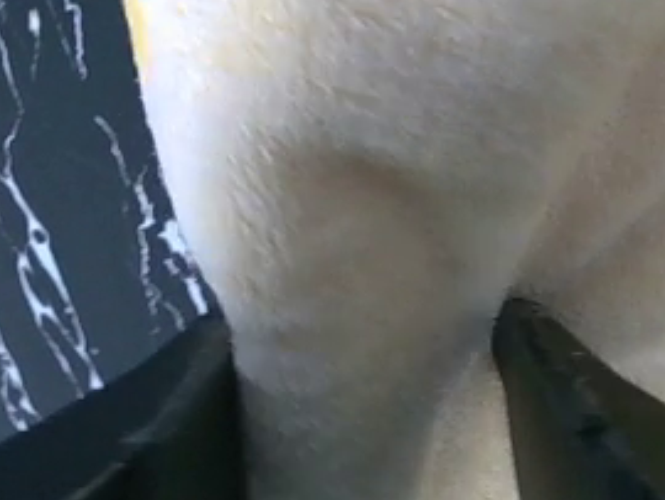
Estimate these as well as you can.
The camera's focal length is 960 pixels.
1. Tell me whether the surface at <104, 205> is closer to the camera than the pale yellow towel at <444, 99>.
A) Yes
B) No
B
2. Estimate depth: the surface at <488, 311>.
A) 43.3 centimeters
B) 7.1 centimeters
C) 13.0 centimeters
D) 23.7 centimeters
C
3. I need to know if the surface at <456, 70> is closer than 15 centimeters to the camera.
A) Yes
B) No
A
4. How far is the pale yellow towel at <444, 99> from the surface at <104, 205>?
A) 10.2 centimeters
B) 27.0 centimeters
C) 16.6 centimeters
C
